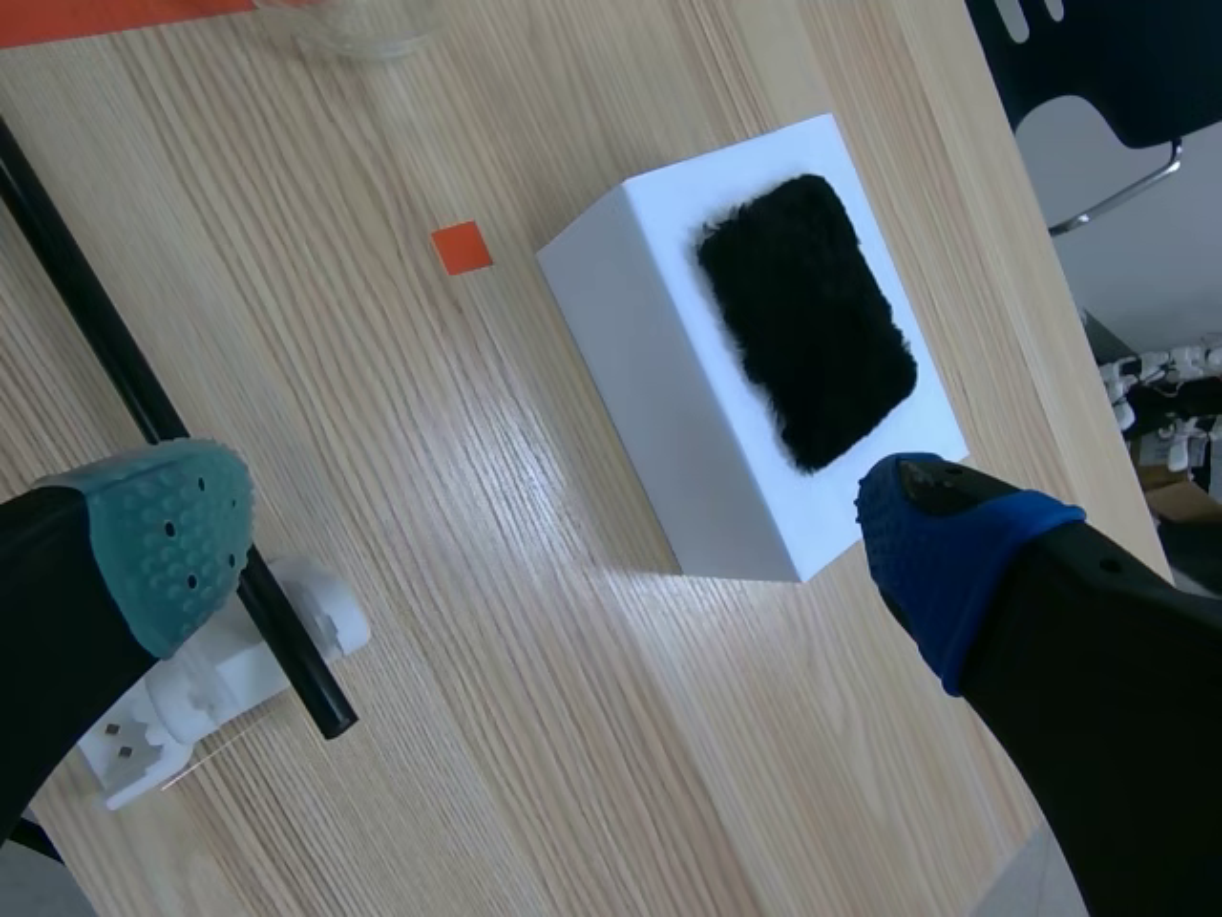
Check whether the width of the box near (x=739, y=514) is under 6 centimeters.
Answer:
no
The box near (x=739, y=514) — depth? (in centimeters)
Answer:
27.8 centimeters
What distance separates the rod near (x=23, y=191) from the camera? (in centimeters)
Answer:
22.3 centimeters
